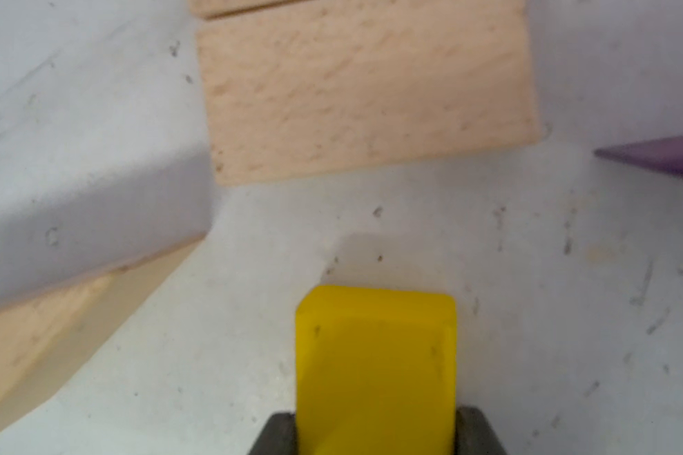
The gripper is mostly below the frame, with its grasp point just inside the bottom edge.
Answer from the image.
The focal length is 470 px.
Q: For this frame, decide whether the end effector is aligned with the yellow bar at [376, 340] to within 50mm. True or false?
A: True.
